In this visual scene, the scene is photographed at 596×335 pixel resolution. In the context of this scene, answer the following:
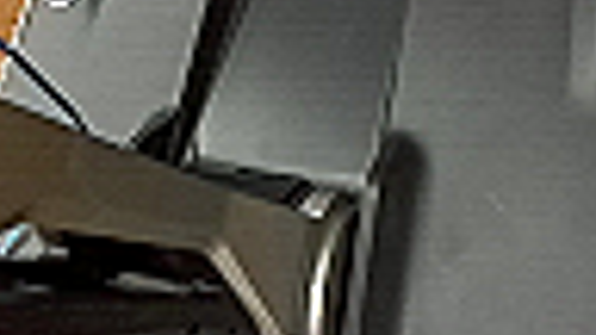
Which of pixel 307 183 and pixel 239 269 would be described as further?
pixel 307 183

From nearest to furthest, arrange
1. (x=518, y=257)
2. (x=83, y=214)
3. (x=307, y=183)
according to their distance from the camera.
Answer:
1. (x=83, y=214)
2. (x=518, y=257)
3. (x=307, y=183)

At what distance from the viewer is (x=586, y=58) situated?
385mm

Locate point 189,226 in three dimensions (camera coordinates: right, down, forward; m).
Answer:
(-0.049, 0.027, 0.257)

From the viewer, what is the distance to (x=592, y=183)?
375mm

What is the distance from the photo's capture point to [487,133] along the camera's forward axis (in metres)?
0.396

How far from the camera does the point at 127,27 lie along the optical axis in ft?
1.772

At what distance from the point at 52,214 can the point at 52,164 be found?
18 mm

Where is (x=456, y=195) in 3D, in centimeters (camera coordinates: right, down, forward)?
(11.1, 1.9, 39.3)

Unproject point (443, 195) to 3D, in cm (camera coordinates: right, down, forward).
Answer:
(10.3, 1.9, 39.5)

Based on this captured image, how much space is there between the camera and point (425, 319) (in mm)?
380

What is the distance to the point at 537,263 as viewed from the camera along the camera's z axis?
1.227 ft

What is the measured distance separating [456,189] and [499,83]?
3.29 inches

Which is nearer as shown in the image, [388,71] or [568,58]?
[568,58]

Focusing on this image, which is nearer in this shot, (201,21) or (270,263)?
(270,263)

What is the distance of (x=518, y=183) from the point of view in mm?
386

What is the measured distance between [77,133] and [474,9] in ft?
1.049

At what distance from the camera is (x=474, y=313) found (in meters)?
0.375

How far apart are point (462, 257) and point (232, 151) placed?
0.725 ft

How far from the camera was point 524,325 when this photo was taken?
1.207 ft

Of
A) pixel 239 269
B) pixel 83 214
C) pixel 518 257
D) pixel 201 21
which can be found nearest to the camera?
pixel 83 214

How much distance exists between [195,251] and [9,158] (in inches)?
4.51

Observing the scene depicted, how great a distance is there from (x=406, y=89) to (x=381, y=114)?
0.031 meters
